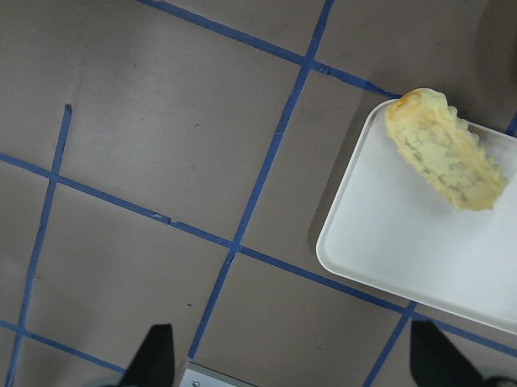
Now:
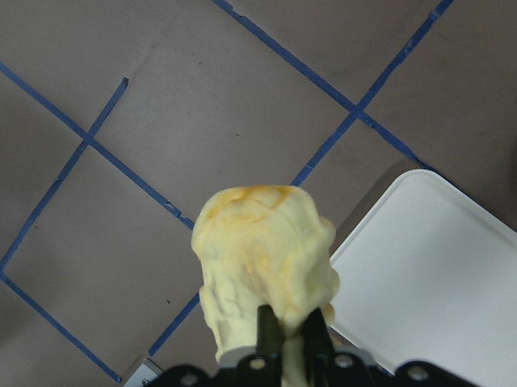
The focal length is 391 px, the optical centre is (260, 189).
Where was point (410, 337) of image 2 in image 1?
[427, 263]
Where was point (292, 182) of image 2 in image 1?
[267, 155]
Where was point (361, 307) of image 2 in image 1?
[372, 251]
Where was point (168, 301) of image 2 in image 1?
[189, 305]
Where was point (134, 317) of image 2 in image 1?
hidden
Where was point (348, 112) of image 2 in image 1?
[299, 66]
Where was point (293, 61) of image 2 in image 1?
[228, 32]
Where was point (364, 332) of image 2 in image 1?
[382, 272]
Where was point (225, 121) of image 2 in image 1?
[181, 115]
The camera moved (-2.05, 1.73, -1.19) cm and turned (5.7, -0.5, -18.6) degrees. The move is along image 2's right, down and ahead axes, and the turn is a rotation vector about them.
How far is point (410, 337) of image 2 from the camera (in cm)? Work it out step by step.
In image 1: (427, 263)
Lens distortion: small
With the camera's turn undone = (427, 263) rotated by (-5.7, 0.5, 18.6) degrees = (396, 356)
Parallax in y = 356 - 337 = 19 px
Pixels from centre = 356 - 189 = 167 px
Depth = (focal length · move down - pixels from centre · move ahead) / parallax = (391 · 1.73 - 167 · (-1.19)) / 19 = (676.43 - (-198.73)) / 19 = 875.16 / 19 = 46.1 cm
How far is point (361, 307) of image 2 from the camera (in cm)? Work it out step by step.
In image 1: (372, 251)
Lens distortion: small
With the camera's turn undone = (372, 251) rotated by (-5.7, 0.5, 18.6) degrees = (346, 325)
Parallax in y = 325 - 307 = 18 px
Pixels from centre = 325 - 189 = 136 px
Depth = (focal length · move down - pixels from centre · move ahead) / parallax = (391 · 1.73 - 136 · (-1.19)) / 18 = (676.43 - (-161.84)) / 18 = 838.27 / 18 = 46.6 cm
